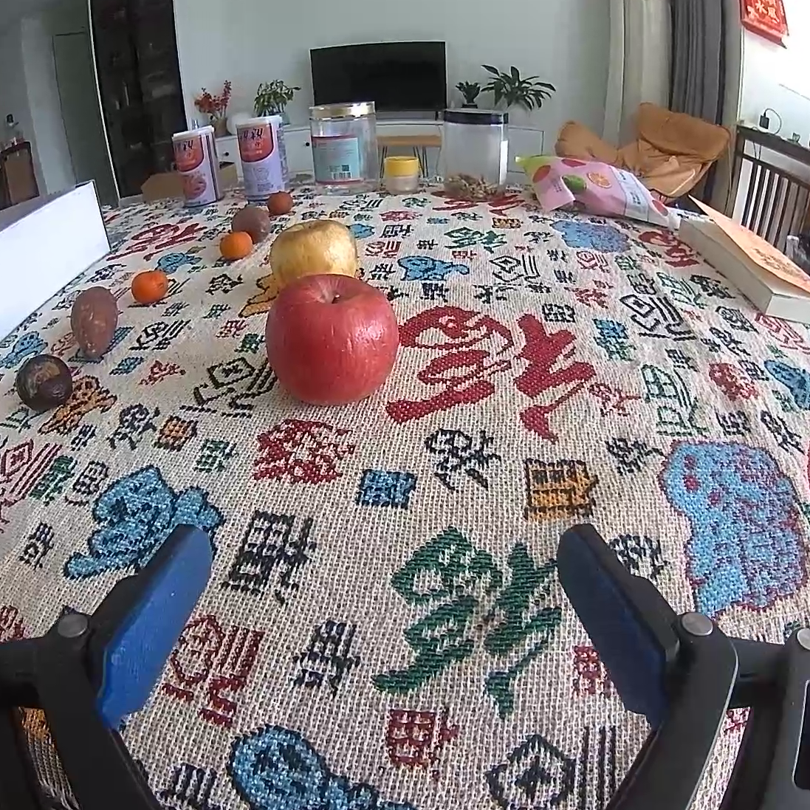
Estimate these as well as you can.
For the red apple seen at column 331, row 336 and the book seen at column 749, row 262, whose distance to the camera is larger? The book
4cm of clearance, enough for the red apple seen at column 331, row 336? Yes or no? No
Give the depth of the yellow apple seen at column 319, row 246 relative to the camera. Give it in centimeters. 28.8cm
